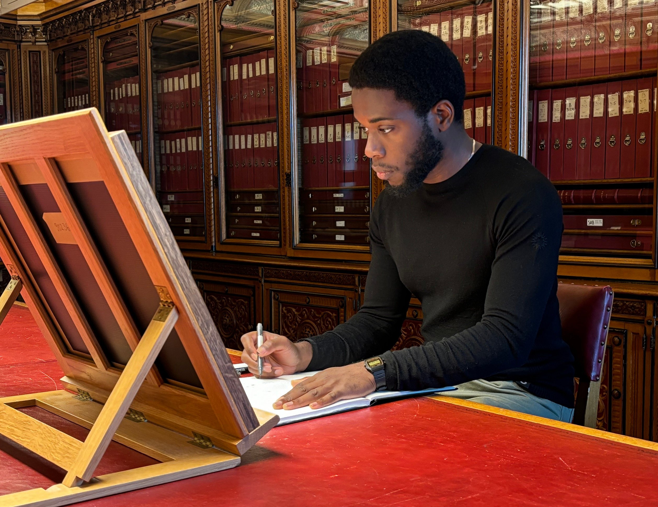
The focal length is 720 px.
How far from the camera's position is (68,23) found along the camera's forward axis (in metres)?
5.07

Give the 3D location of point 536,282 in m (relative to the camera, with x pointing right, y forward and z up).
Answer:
(0.38, 1.31, -0.05)

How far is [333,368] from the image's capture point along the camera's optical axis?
1.19 meters

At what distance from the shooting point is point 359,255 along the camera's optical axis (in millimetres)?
3406

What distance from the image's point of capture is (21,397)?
1143mm

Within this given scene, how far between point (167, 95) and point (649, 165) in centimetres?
293

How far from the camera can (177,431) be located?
3.08 feet

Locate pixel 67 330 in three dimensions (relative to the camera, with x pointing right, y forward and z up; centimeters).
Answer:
(-40, 111, -12)

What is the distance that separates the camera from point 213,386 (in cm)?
80

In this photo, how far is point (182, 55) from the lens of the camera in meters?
4.31

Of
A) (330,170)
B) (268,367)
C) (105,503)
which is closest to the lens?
(105,503)

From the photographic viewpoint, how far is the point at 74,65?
518 cm

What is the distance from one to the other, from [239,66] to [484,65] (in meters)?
1.58

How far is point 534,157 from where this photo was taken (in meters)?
2.86

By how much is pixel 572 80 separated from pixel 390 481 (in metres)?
2.32

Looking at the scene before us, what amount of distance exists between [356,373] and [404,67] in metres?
0.61

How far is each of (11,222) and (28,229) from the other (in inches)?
3.3

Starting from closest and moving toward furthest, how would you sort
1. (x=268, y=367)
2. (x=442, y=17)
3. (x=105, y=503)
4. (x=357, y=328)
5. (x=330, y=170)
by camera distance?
(x=105, y=503), (x=268, y=367), (x=357, y=328), (x=442, y=17), (x=330, y=170)

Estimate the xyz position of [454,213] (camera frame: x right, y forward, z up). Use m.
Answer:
(0.26, 1.51, 0.08)

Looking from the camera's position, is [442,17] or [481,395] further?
[442,17]

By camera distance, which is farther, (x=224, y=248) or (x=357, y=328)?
(x=224, y=248)

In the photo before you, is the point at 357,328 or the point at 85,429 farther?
the point at 357,328

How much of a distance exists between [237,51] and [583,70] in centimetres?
198
